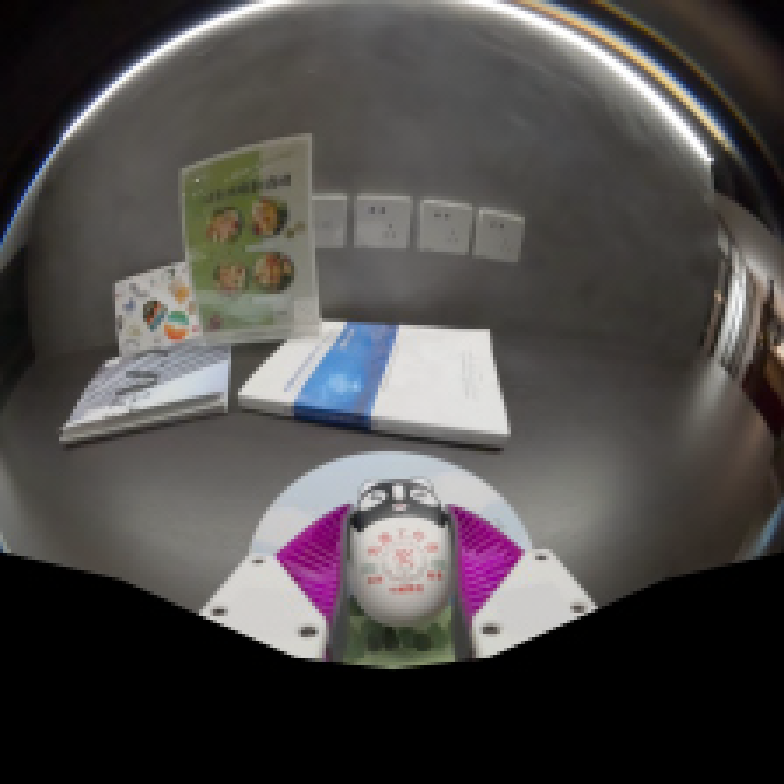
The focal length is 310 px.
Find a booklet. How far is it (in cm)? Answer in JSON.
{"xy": [421, 383], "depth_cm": 36.0}
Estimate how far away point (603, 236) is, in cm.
46.3
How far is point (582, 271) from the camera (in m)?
0.51
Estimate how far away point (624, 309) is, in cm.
56.2
